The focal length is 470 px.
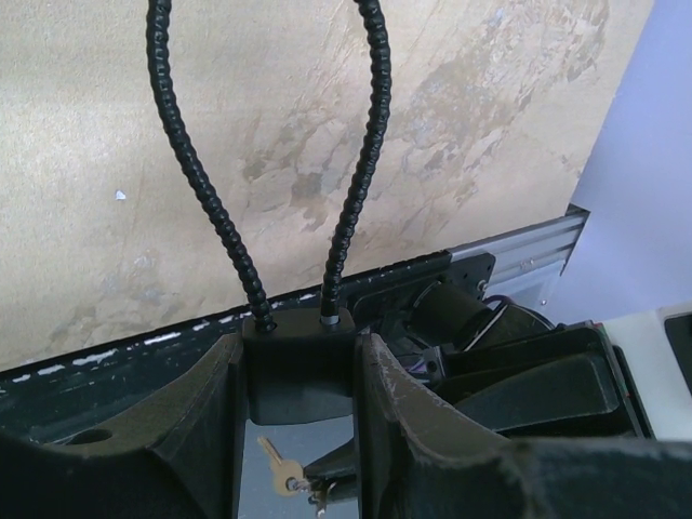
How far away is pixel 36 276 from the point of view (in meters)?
0.238

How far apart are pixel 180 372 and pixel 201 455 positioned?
26.7 centimetres

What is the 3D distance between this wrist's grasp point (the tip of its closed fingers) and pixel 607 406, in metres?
0.113

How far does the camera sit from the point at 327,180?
0.330 m

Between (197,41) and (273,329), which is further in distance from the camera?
(197,41)

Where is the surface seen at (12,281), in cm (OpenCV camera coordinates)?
(-17.2, 1.1, 23.2)

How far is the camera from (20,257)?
0.751 ft

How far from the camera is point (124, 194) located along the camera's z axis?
246 millimetres

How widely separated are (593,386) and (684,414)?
33mm

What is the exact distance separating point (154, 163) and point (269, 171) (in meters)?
0.073

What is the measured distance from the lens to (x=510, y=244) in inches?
21.31

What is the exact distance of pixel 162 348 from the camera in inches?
12.13

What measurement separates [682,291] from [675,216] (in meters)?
0.088

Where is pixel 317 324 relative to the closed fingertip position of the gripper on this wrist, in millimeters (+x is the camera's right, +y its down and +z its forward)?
(4, -7, -11)

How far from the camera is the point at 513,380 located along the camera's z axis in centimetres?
18.5

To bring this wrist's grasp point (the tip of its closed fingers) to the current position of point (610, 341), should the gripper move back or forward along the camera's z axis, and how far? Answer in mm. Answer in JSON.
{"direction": "forward", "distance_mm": 38}

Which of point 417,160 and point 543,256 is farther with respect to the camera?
point 543,256

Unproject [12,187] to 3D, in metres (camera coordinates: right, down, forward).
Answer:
(-0.157, -0.034, 0.212)

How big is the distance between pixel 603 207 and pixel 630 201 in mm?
32

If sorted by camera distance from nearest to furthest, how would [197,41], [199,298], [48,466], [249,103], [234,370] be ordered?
1. [48,466]
2. [234,370]
3. [197,41]
4. [249,103]
5. [199,298]

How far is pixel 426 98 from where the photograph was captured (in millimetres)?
350

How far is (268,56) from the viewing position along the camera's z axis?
0.850 feet

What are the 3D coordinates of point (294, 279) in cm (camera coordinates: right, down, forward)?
(-4.0, 1.5, 35.9)

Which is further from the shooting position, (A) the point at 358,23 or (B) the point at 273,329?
(A) the point at 358,23

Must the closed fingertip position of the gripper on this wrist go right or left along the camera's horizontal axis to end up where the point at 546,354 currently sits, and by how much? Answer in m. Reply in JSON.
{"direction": "right", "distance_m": 0.096}

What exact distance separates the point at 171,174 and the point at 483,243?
1.154ft

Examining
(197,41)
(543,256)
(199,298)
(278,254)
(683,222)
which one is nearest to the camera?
(197,41)
